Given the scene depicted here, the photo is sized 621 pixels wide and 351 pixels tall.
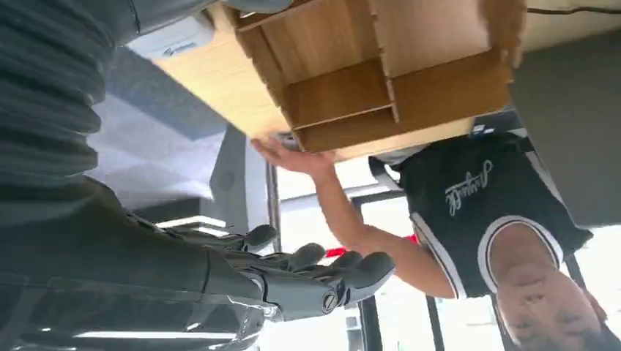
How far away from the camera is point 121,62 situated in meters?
1.413

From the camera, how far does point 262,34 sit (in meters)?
0.276

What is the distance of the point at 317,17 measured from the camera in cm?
26.4

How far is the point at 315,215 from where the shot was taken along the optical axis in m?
3.960

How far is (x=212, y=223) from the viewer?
3401mm

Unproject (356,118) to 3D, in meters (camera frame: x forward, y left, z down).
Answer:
(0.315, -0.045, -0.059)

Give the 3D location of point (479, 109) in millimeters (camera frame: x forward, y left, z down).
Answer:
(274, -146, -60)

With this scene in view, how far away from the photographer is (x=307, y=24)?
270mm

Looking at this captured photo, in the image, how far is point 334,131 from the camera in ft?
1.044

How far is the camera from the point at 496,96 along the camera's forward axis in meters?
0.273

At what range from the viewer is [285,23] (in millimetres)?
269
